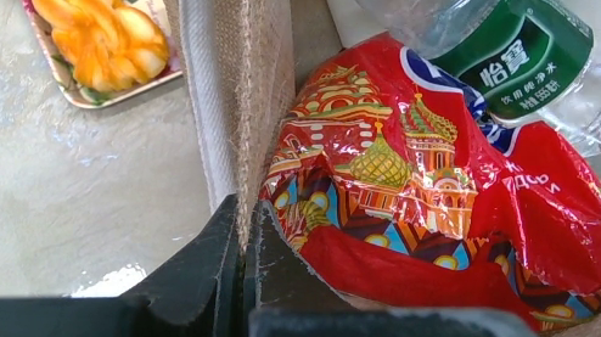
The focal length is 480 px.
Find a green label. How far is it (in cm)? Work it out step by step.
Pixel: (531, 46)
Endpoints: (484, 21), (563, 90)
Size in pixels = sqrt((563 - 484)^2 + (90 - 21)^2) = 105 px
Physical size ≈ 5.1 cm
Distance from the camera = focal length * physical size / size in pixels = 480 * 5.1 / 105 = 23.3 cm
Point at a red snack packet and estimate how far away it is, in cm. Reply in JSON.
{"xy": [415, 202], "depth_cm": 17.3}
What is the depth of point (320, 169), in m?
0.17
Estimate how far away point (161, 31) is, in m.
0.35
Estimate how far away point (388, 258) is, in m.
0.17
